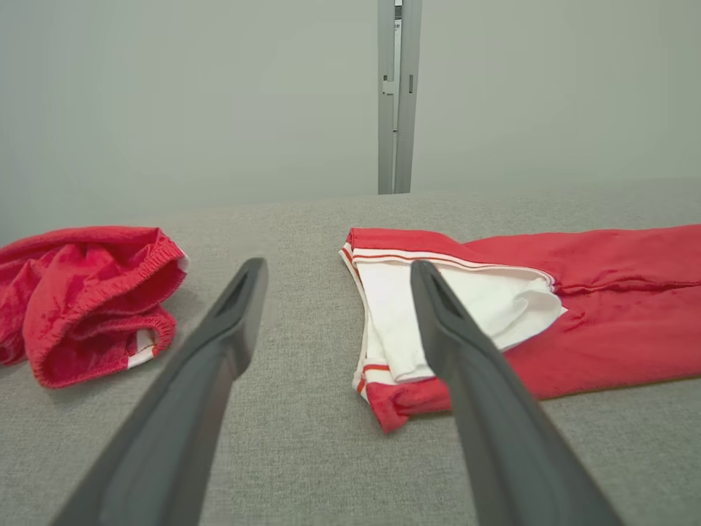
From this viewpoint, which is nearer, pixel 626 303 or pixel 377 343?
pixel 377 343

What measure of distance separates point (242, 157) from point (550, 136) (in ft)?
2.284

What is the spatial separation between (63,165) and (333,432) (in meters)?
0.896

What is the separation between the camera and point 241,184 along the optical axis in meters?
0.816

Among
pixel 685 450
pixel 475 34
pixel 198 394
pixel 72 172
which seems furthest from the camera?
pixel 72 172

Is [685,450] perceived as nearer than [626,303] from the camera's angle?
Yes

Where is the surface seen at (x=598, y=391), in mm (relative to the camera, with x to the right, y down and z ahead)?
(161, 83, 242)

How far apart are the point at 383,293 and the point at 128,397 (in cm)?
20.4

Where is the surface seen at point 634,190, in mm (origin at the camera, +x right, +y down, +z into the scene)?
(398, -103, 517)

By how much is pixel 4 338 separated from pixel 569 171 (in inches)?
40.89

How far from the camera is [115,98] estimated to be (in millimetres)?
688

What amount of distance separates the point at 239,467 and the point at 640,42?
1014 millimetres

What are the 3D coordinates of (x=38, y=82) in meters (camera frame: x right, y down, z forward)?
(-0.643, -0.373, 0.655)

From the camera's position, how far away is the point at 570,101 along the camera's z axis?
0.781m

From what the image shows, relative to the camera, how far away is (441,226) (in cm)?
42.1

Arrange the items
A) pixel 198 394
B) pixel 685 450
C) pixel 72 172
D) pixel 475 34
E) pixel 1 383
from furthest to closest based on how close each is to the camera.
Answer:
pixel 72 172
pixel 475 34
pixel 1 383
pixel 685 450
pixel 198 394

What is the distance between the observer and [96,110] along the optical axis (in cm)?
69.6

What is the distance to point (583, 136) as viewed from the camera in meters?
0.827

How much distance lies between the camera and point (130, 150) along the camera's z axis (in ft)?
2.451

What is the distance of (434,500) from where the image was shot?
19.6cm

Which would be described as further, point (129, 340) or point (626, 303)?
point (626, 303)

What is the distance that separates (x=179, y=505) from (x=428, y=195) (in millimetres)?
506

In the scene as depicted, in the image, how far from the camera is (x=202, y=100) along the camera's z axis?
27.94 inches
